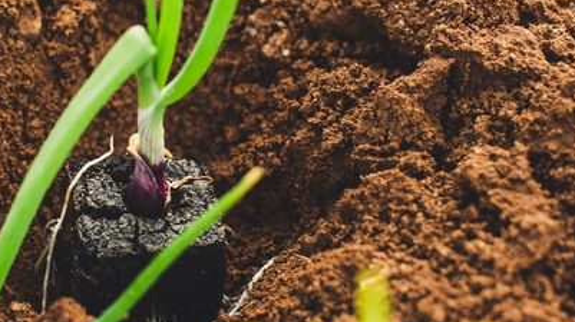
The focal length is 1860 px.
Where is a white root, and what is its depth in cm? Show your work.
Pixel: (62, 218)
Endpoints: (42, 311), (111, 138)
Size in the image = sqrt((111 - 42)^2 + (311 - 138)^2) = 186 px
True size ≈ 5.1 cm
Depth = focal length * true size / size in the image = 1860 * 5.1 / 186 = 51.0 cm
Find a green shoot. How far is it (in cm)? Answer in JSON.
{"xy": [161, 23], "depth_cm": 44.6}
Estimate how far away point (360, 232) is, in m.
0.477
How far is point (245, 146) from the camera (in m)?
0.523
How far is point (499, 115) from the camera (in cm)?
48.3
